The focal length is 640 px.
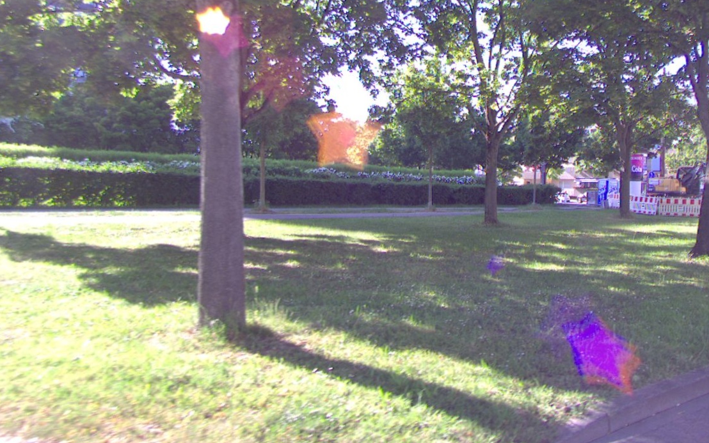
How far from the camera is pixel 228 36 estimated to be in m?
5.49

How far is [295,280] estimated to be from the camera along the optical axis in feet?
29.8

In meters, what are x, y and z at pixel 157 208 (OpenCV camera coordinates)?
(-7.19, -0.49, 24.35)

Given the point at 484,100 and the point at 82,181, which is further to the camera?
the point at 82,181

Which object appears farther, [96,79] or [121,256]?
[121,256]

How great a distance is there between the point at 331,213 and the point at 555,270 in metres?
16.2

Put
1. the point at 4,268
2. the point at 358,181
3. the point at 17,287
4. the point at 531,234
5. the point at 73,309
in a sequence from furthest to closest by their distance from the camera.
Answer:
the point at 358,181, the point at 531,234, the point at 4,268, the point at 17,287, the point at 73,309

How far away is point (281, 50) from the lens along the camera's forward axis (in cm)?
1002

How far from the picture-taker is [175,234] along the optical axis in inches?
662

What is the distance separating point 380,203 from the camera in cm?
3382

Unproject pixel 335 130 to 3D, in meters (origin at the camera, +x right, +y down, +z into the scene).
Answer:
(-1.50, -7.44, 53.87)

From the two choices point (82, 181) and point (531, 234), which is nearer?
point (531, 234)

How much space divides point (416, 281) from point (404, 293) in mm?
1145

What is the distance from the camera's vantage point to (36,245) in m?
13.3

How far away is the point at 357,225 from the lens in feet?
66.5

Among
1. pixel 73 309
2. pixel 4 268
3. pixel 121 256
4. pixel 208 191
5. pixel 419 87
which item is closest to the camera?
pixel 208 191

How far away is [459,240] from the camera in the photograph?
15.6 metres

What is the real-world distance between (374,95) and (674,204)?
72.7 feet

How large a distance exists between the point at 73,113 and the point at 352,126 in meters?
20.7

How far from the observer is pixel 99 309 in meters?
7.04

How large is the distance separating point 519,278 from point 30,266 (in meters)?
7.26

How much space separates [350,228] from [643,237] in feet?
27.7

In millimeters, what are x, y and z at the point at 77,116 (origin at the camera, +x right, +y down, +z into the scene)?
(-17255, -6417, 41679)
